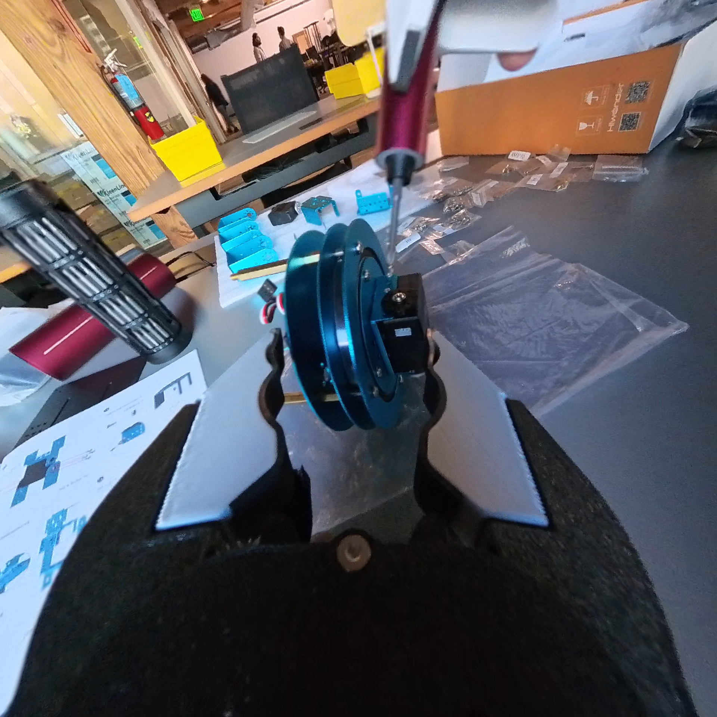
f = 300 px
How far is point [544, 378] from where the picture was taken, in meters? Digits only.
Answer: 0.191
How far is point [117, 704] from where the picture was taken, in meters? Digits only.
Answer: 0.037
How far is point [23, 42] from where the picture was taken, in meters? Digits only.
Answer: 1.548
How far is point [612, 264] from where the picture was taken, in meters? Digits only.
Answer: 0.237
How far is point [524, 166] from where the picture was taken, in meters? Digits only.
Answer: 0.388
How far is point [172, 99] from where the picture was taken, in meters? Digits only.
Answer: 4.416
